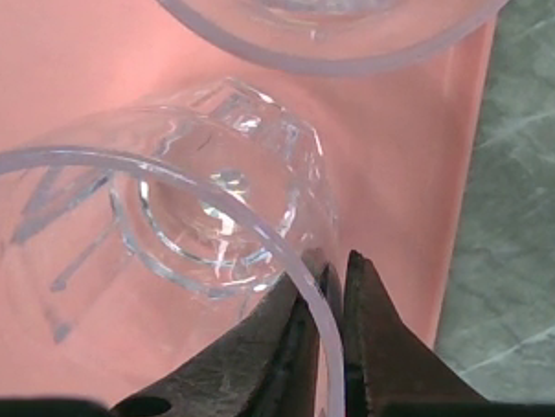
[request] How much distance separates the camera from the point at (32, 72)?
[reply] 21.9 cm
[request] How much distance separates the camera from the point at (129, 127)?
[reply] 22.0 cm
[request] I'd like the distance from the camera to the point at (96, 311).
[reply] 22.5 cm
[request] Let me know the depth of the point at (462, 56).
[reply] 21.4 cm
